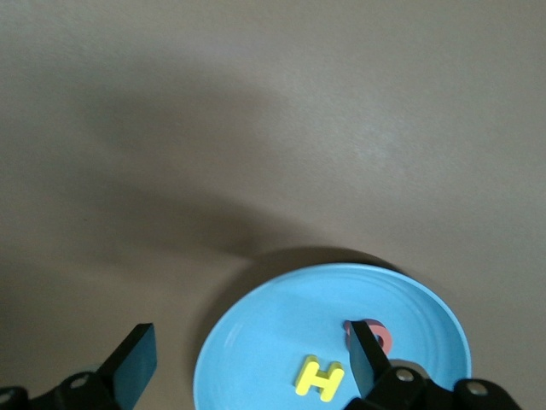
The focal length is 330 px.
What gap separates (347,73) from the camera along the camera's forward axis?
7.93 inches

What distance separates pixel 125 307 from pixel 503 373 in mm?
301

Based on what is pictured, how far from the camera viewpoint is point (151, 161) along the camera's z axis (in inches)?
8.25

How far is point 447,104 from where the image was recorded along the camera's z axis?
0.209 meters

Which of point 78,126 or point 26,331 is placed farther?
point 26,331

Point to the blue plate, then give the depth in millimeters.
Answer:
(256, 342), 242 millimeters

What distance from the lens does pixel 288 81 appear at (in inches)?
7.92

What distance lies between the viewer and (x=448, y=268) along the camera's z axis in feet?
0.785

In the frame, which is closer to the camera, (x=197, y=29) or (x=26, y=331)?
(x=197, y=29)

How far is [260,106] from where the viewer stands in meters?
0.204

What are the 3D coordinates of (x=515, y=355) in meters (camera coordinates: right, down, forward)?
(0.193, 0.119, 0.262)

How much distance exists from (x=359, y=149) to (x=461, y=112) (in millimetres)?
69

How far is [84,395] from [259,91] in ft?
0.560

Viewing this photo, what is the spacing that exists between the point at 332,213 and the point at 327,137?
0.051 m

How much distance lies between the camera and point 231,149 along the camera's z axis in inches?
8.27

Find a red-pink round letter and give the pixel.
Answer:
(380, 333)

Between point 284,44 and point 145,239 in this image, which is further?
point 145,239

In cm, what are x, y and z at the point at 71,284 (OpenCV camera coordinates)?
(-14.2, 5.5, 22.8)

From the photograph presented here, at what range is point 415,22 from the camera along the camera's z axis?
7.71 inches
